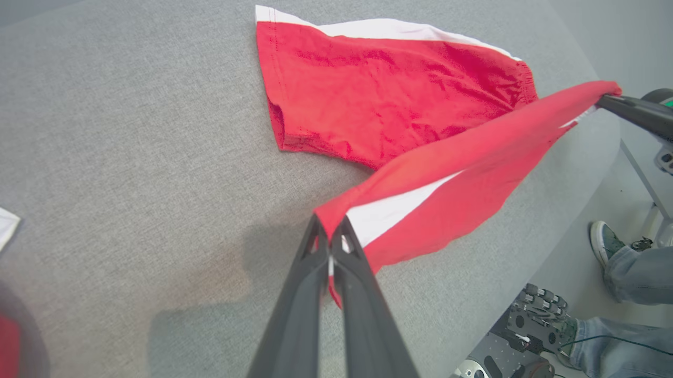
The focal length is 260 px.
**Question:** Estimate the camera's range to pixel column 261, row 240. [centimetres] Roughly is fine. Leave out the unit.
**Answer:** 20

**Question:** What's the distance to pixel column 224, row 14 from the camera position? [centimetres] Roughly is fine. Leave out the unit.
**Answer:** 26

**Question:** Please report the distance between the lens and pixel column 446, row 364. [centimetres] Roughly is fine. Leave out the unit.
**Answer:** 25

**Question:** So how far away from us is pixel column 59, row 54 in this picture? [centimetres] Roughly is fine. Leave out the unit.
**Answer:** 21

